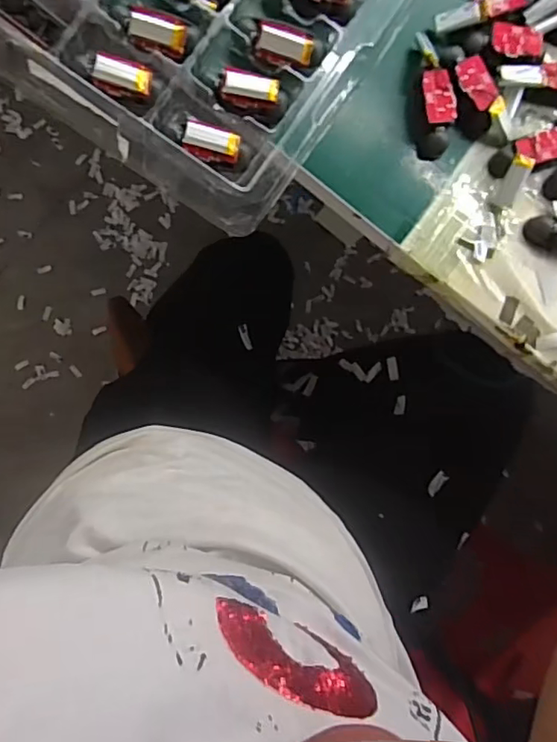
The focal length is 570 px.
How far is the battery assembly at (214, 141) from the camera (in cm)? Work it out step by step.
Opposite edges: (181, 136), (239, 156)
Real span ≈ 4.0 cm
Span in the image = sqrt((239 - 181)^2 + (156 - 136)^2) = 61 px
Distance = focal length * real span / span in the image = 570 * 4.0 / 61 = 37.4 cm
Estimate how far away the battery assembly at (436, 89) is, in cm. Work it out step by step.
Opposite edges: (425, 32), (427, 161)
Real span ≈ 9.1 cm
Span in the image = sqrt((427 - 425)^2 + (161 - 32)^2) = 129 px
Distance = focal length * real span / span in the image = 570 * 9.1 / 129 = 40.2 cm
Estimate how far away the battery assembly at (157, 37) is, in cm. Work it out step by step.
Opposite edges: (126, 18), (187, 43)
Real span ≈ 4.3 cm
Span in the image = sqrt((187 - 126)^2 + (43 - 18)^2) = 66 px
Distance = focal length * real span / span in the image = 570 * 4.3 / 66 = 37.1 cm
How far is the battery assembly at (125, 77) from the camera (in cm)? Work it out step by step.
Opposite edges: (90, 69), (152, 86)
Real span ≈ 4.1 cm
Span in the image = sqrt((152 - 90)^2 + (86 - 69)^2) = 64 px
Distance = focal length * real span / span in the image = 570 * 4.1 / 64 = 36.5 cm
